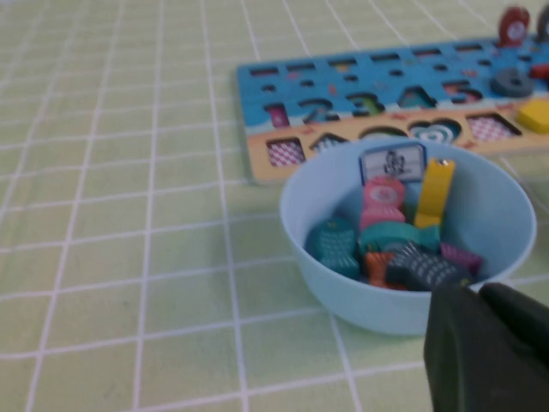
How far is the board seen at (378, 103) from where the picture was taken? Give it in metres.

0.412 m

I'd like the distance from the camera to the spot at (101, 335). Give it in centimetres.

26.1 cm

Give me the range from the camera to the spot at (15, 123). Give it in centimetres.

43.1 cm

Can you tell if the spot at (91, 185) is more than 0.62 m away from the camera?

nope

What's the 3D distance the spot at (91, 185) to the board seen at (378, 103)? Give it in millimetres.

224 mm

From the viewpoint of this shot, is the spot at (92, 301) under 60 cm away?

yep

